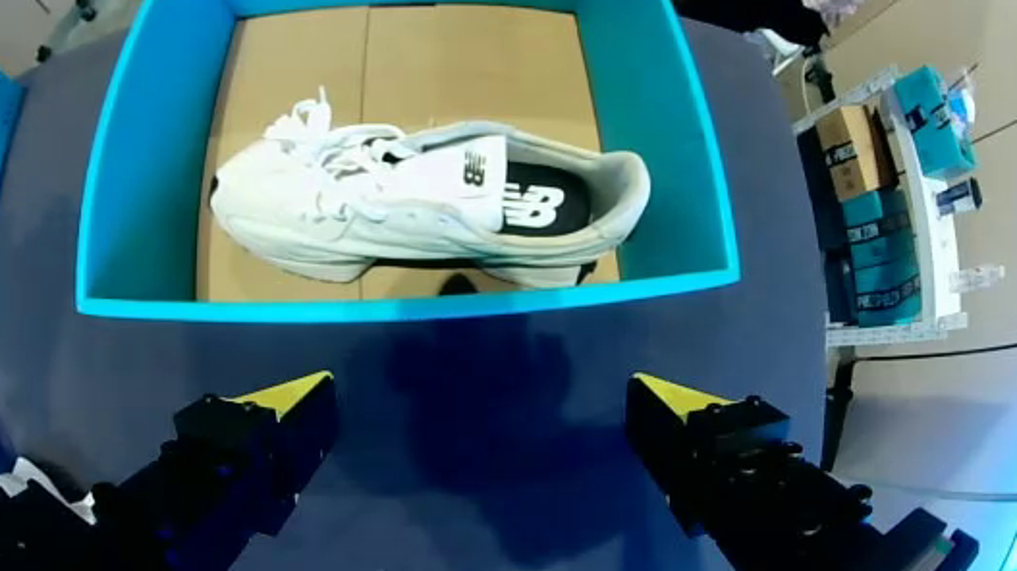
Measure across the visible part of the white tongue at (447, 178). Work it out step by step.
Real size ≈ 6.2 cm
Edges: (391, 174), (505, 183)
Apparent size = √((505 - 391)² + (183 - 174)²) = 114 px
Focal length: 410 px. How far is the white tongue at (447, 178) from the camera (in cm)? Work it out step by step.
Depth = focal length × real size / apparent size = 410 × 6.2 / 114 = 22.3 cm
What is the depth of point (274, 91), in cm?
31.0
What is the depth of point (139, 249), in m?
0.20
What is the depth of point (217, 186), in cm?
23.5
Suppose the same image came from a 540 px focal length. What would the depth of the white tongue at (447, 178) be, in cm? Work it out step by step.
Depth = focal length × real size / apparent size = 540 × 6.2 / 114 = 29.4 cm
